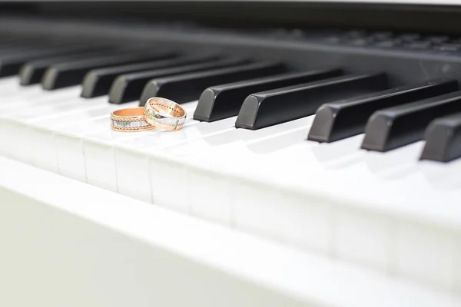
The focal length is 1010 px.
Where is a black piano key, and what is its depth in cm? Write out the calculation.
Pixel: (303, 100)
Edges: (237, 118), (384, 77)
Size in pixels = √((384 − 237)² + (118 − 77)²) = 153 px
True size ≈ 6.8 cm
Depth = focal length × true size / size in pixels = 1010 × 6.8 / 153 = 44.9 cm
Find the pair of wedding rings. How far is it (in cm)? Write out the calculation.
Pixel: (150, 117)
Edges: (111, 121), (185, 113)
Size in pixels = √((185 − 111)² + (121 − 113)²) = 74 px
True size ≈ 3.3 cm
Depth = focal length × true size / size in pixels = 1010 × 3.3 / 74 = 45.0 cm
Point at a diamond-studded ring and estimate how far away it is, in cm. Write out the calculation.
Pixel: (130, 120)
Edges: (111, 119), (154, 127)
Size in pixels = √((154 − 111)² + (127 − 119)²) = 44 px
True size ≈ 1.9 cm
Depth = focal length × true size / size in pixels = 1010 × 1.9 / 44 = 43.6 cm
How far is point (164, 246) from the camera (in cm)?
39.5
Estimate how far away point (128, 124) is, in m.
0.44
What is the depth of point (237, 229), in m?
0.38
